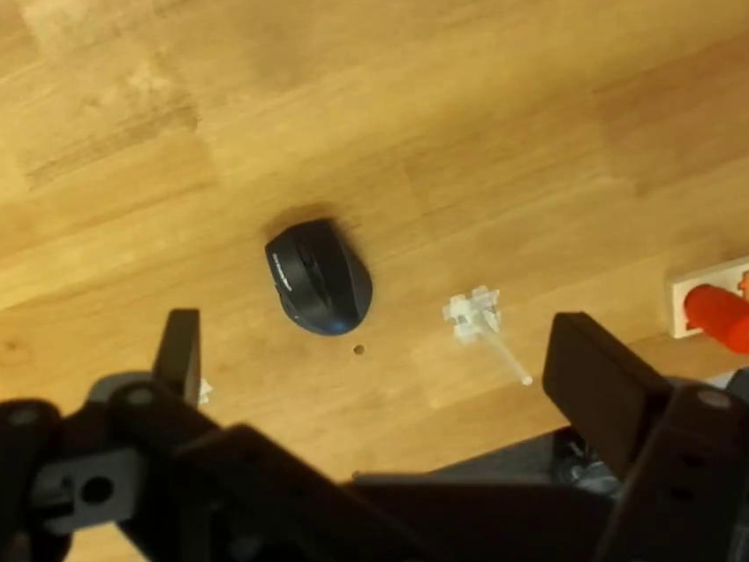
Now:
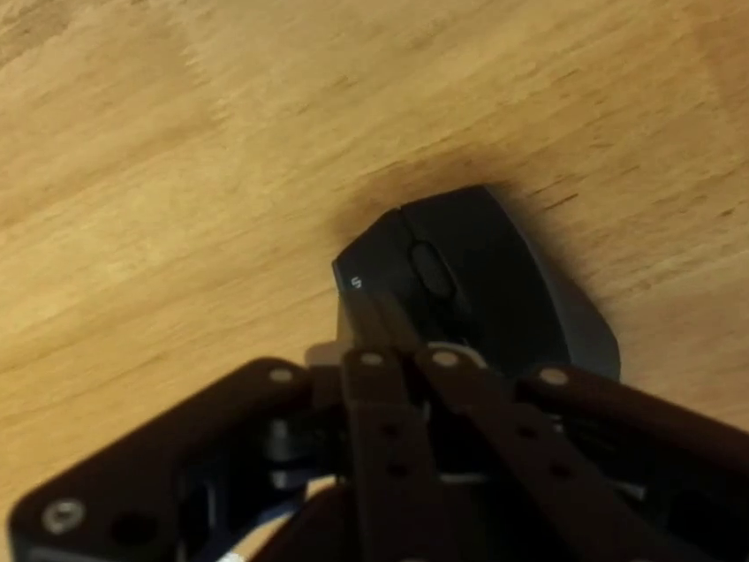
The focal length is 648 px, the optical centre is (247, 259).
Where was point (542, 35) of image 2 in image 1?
[352, 163]
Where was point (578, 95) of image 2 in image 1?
[363, 187]
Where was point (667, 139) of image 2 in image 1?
[394, 205]
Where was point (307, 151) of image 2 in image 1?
[257, 198]
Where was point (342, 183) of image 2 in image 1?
[270, 212]
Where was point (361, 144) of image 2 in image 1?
[279, 197]
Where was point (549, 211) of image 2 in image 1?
[350, 229]
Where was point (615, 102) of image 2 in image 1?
[376, 190]
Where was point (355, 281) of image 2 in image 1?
[274, 255]
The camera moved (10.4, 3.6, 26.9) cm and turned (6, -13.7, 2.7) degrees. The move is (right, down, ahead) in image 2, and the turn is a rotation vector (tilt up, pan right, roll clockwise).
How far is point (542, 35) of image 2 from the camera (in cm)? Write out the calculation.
Same point in image 1: (352, 163)
Lens distortion: small
Without the rotation = (352, 163) rotated by (-6, 13.7, -2.7) degrees = (515, 219)
Shift in y = 219 - 35 = 184 px
Pixels from centre = 219 - 259 = -40 px
Depth = (focal length * move down - pixels from centre * move ahead) / shift = (648 * 3.6 - (-40) * 26.9) / 184 = (2332.8 - (-1076)) / 184 = 3408.8 / 184 = 18.5 cm
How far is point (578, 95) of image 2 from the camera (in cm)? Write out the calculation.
Same point in image 1: (363, 187)
Lens distortion: small
Without the rotation = (363, 187) rotated by (-6, 13.7, -2.7) degrees = (530, 243)
Shift in y = 243 - 95 = 148 px
Pixels from centre = 243 - 259 = -16 px
Depth = (focal length * move down - pixels from centre * move ahead) / shift = (648 * 3.6 - (-16) * 26.9) / 148 = (2332.8 - (-430.4)) / 148 = 2763.2 / 148 = 18.7 cm
